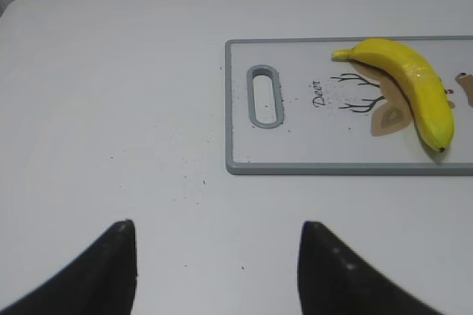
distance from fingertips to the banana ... 0.416 meters
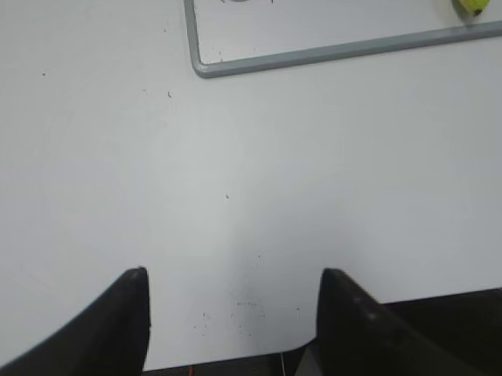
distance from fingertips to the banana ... 0.305 meters
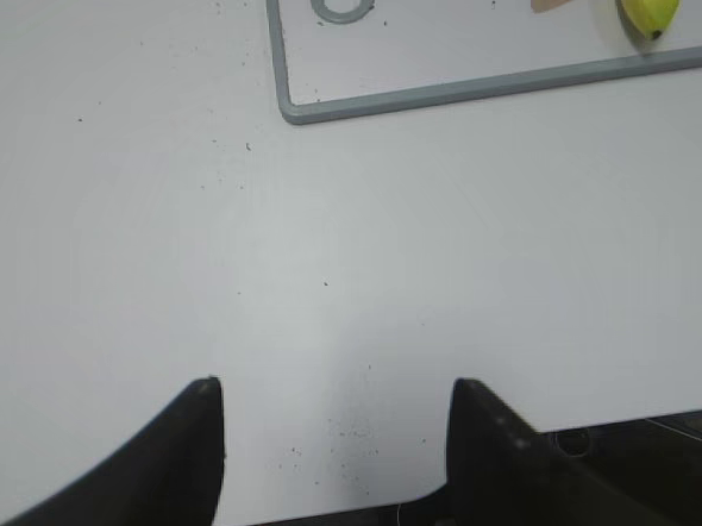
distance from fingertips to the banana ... 0.313 meters
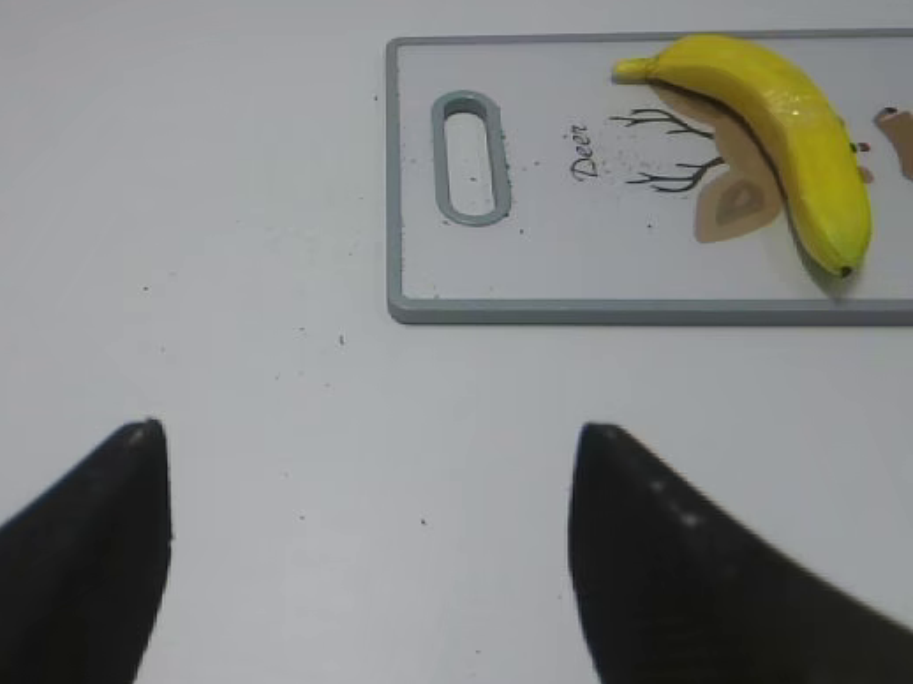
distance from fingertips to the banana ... 0.423 meters
